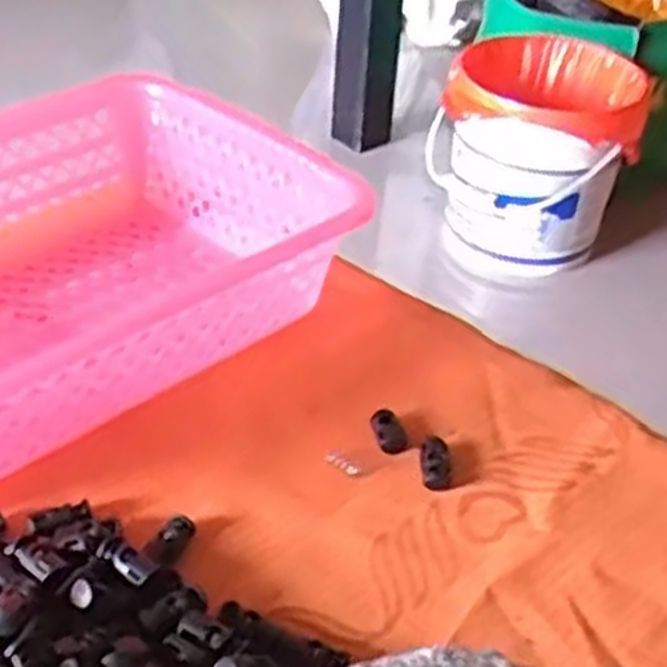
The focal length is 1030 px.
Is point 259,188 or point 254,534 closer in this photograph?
point 254,534

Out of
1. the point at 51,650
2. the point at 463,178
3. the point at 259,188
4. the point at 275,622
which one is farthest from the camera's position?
the point at 463,178

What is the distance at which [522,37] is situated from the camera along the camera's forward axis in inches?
60.69

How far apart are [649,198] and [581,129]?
30.3 centimetres

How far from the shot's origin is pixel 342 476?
18.68 inches

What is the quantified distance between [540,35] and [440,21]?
0.673 m

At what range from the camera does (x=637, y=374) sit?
5.613 feet

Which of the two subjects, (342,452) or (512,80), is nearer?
(342,452)

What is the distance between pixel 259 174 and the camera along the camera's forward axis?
0.588m

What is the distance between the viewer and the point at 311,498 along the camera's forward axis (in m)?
0.461

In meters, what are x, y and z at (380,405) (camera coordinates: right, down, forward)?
(0.024, 0.036, 0.514)

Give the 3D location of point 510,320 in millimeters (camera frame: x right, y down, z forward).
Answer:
(281, -19, 1647)

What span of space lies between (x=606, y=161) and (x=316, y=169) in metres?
0.930

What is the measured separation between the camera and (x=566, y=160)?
1418 mm

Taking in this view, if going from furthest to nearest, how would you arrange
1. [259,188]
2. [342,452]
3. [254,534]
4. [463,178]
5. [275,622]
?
[463,178]
[259,188]
[342,452]
[254,534]
[275,622]

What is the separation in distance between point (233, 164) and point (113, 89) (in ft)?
0.315

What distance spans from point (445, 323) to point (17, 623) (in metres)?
0.298

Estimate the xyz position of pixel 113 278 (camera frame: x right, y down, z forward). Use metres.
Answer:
(-0.126, -0.031, 0.589)

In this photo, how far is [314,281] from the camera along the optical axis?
0.545 meters

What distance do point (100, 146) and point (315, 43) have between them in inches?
67.95

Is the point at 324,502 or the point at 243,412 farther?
the point at 243,412

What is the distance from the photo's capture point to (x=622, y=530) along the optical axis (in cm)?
45.1

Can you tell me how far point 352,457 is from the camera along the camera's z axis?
0.485 metres
